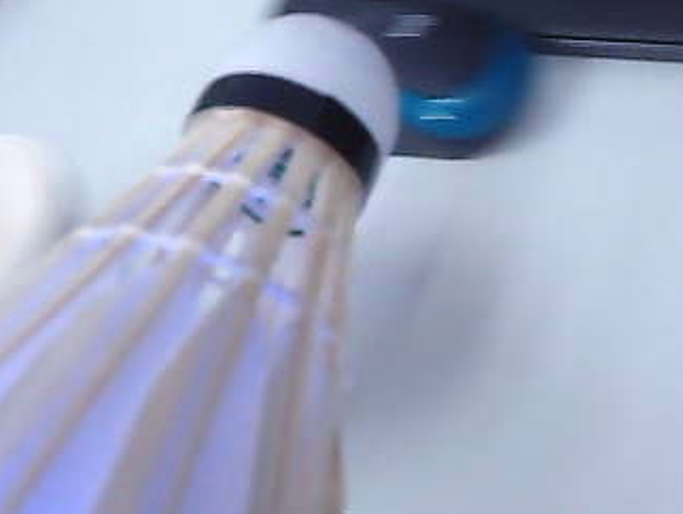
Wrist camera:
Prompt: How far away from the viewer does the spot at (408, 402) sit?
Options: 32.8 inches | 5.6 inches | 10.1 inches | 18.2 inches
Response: 10.1 inches

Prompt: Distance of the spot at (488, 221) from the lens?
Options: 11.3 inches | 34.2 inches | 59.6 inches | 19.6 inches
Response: 11.3 inches

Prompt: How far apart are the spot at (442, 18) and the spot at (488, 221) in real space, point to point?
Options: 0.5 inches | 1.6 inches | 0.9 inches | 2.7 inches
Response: 2.7 inches

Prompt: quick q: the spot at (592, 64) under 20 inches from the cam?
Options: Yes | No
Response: Yes

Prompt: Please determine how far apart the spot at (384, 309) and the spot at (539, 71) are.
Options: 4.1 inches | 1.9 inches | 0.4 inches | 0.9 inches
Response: 4.1 inches

